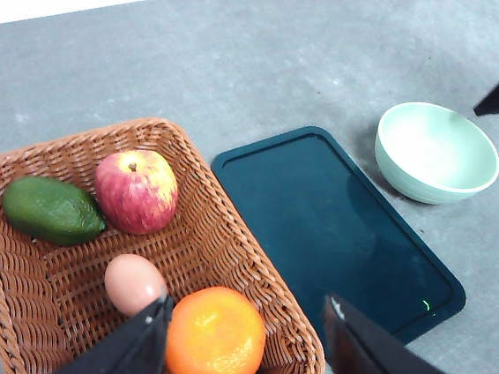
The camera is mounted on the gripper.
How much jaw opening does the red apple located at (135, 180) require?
Approximately 6.8 centimeters.
